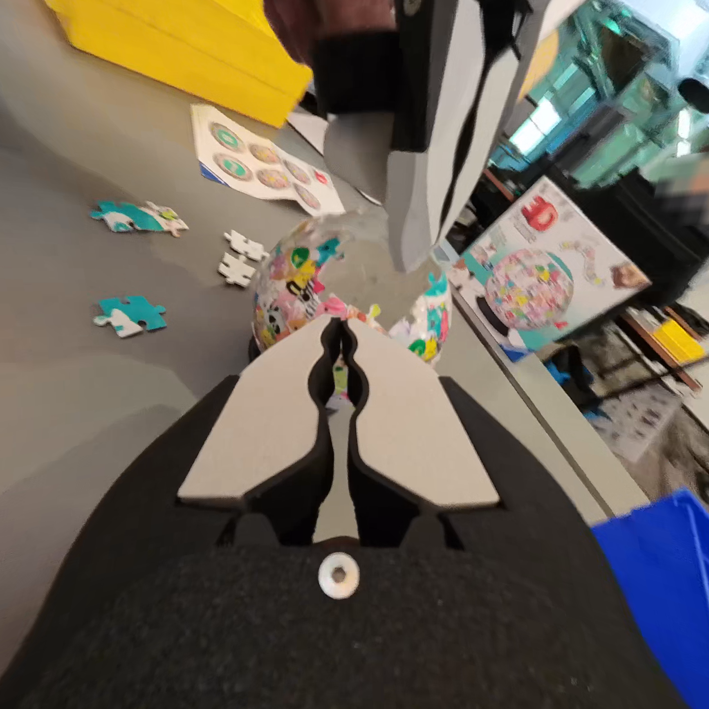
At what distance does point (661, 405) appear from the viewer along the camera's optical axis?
1880 millimetres

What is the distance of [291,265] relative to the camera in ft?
0.56

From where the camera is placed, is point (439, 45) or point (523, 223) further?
point (523, 223)

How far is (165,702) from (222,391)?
0.06 m

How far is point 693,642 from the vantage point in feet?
0.67

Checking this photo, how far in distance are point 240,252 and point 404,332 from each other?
20.0 cm

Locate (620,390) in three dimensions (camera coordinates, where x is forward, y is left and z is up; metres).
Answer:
(1.574, -1.219, -0.164)

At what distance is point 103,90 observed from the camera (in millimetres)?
309

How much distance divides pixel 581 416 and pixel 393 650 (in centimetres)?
66.1

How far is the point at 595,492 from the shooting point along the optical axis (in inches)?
17.65

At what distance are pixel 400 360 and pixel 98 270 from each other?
217mm

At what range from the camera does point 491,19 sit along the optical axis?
12.3 centimetres

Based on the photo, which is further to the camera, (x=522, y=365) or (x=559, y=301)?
(x=522, y=365)

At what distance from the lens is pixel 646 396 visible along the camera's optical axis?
194.9 cm

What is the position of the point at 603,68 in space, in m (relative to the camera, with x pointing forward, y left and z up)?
(4.931, -3.659, 4.247)

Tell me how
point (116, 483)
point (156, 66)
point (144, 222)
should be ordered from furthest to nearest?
1. point (156, 66)
2. point (144, 222)
3. point (116, 483)

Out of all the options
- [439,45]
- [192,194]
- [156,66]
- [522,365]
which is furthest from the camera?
[522,365]

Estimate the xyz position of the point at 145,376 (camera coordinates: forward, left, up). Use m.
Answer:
(0.189, 0.124, -0.013)

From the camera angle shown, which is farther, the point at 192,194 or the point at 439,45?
the point at 192,194

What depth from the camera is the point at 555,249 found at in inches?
18.59

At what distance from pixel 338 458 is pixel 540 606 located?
197 mm

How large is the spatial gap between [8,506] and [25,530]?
0.01m

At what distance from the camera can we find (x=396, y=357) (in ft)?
0.34
